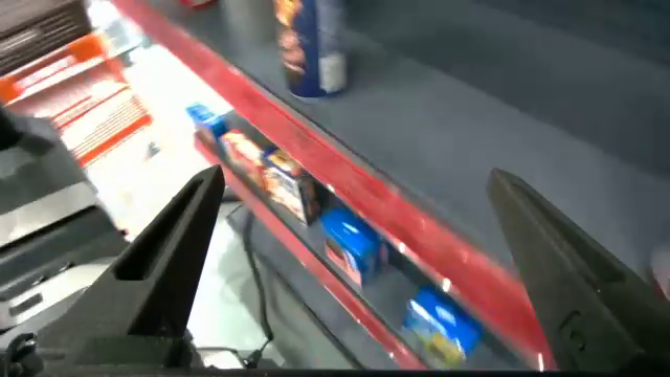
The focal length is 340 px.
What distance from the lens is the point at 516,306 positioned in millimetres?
245
